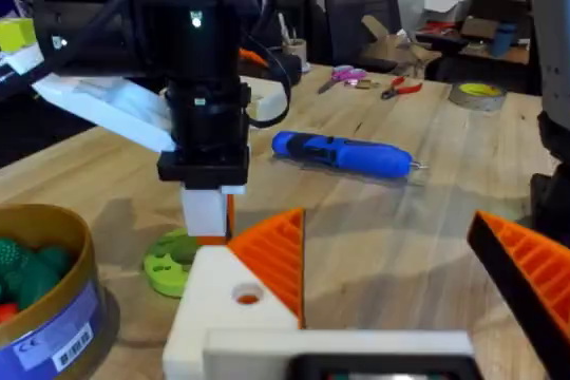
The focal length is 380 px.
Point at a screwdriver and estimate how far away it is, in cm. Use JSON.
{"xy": [374, 158], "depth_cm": 52.5}
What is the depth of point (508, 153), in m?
0.613
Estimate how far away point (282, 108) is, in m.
0.720
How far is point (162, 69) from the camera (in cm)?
26.7
